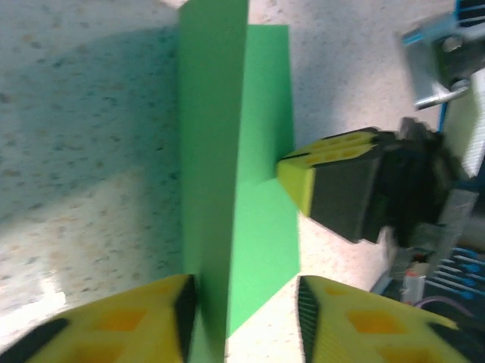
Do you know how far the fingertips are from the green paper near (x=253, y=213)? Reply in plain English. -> The separation between the fingertips and the green paper near (x=253, y=213) measures 4.2 in.
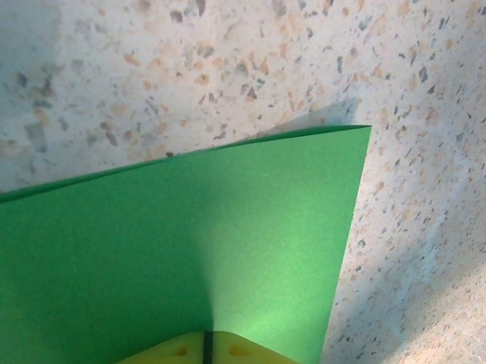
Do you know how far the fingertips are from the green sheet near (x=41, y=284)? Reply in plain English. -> The separation between the fingertips and the green sheet measures 1.9 in.
